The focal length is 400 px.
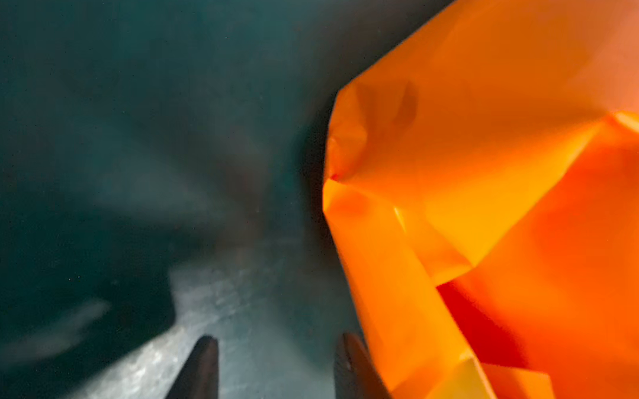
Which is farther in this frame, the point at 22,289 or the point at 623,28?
the point at 623,28

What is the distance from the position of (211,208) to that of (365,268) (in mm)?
42

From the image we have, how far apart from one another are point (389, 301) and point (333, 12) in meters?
0.078

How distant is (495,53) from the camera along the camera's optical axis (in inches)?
4.35

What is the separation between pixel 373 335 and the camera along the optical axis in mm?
102

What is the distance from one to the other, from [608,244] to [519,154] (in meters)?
0.034

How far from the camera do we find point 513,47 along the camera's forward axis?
110 millimetres

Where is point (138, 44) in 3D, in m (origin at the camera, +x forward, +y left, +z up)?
(0.081, 0.040, 0.032)

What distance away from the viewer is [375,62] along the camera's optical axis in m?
0.133

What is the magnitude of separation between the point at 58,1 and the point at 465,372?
0.365 ft

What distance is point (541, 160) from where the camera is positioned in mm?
96

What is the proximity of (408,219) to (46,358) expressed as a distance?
88 mm

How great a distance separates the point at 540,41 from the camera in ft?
0.357

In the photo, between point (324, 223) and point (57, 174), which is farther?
point (324, 223)

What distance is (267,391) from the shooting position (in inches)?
5.21

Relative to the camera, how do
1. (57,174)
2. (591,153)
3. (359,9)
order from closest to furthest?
(57,174) → (591,153) → (359,9)

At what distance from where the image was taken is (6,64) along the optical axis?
66 millimetres

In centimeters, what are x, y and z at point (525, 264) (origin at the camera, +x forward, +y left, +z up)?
(12.2, -5.7, -1.6)

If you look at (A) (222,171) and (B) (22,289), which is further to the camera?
(A) (222,171)

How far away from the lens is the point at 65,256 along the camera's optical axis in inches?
3.27

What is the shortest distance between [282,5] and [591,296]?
0.109m

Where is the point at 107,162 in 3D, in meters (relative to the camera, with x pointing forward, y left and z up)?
(0.084, 0.047, 0.008)

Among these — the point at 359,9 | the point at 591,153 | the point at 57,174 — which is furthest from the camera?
the point at 359,9
